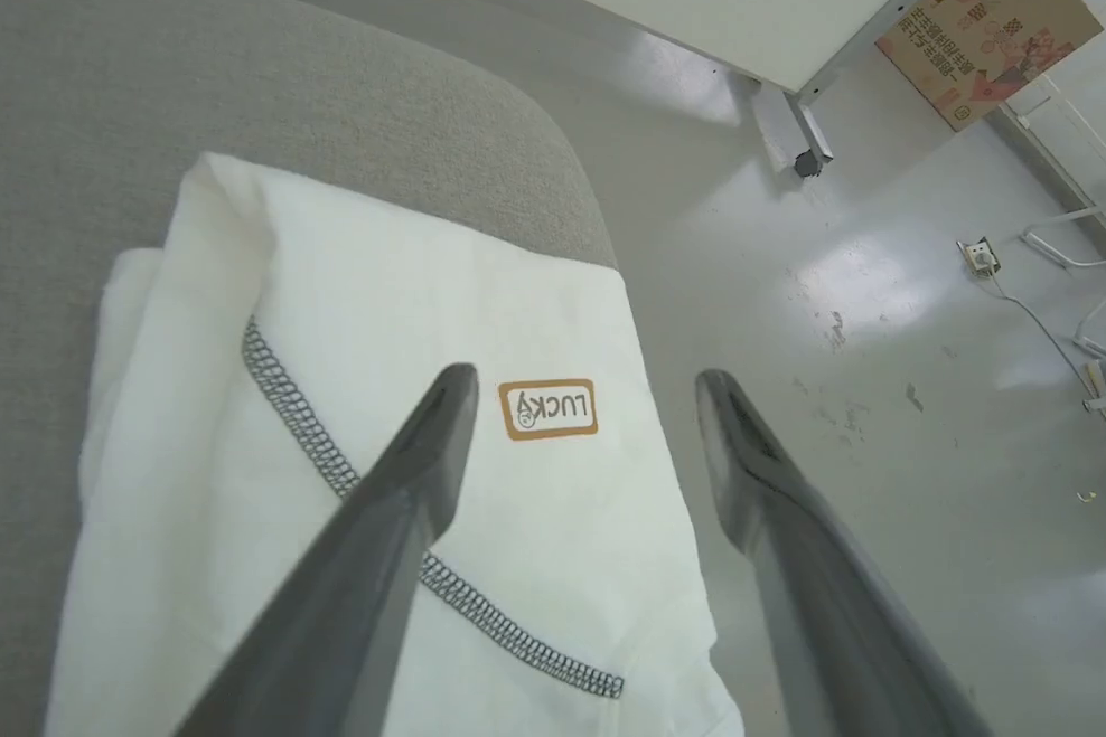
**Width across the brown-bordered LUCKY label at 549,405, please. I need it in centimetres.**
About 2.0 cm.

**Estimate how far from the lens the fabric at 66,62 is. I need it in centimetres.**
About 17.2 cm.

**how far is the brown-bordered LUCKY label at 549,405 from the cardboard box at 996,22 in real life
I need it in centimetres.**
About 242.4 cm.

